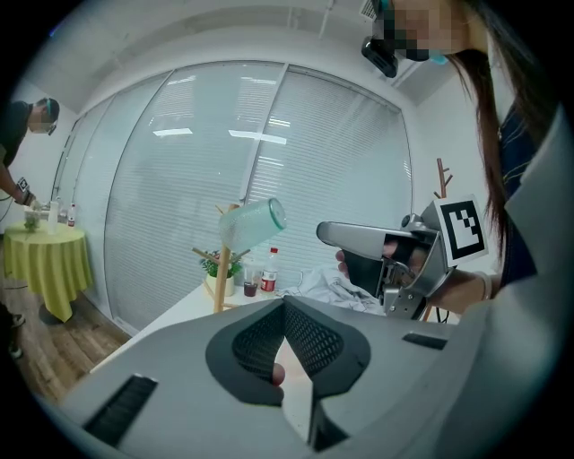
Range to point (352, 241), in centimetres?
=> 12.5
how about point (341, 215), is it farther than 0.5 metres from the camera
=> Yes.
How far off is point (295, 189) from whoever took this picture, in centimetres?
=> 68.1
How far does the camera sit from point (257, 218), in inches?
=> 7.7
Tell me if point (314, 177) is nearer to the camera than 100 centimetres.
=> Yes.
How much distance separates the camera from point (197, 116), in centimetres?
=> 60.6
